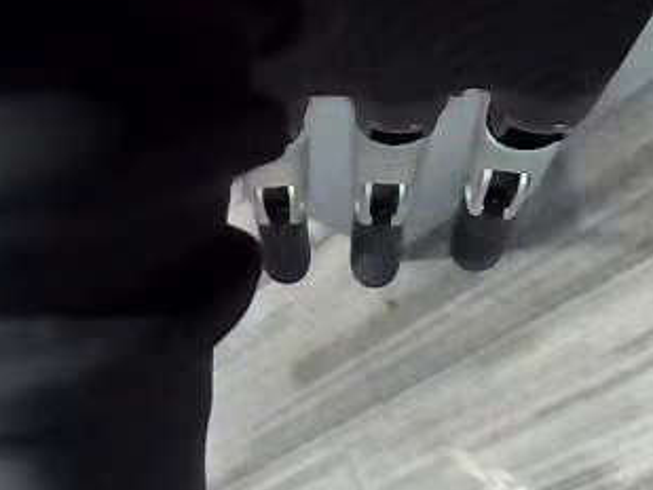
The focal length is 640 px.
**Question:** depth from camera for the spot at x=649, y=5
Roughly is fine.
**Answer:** 92 mm.

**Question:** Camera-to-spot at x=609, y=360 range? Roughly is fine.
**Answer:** 518 mm.

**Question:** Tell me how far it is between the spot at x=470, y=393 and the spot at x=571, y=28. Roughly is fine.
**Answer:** 527 mm.

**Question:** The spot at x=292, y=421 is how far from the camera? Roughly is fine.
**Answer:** 673 mm.

